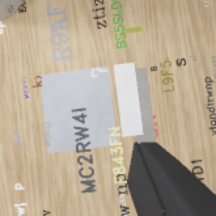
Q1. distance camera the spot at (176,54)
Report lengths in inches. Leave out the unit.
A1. 16.5

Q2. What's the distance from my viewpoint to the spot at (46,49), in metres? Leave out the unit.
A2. 0.409

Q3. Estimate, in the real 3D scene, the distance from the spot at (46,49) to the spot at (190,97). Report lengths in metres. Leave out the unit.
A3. 0.143

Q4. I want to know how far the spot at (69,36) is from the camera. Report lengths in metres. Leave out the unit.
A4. 0.411

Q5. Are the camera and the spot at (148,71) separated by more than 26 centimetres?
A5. Yes.

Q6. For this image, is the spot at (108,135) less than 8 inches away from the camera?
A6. No.

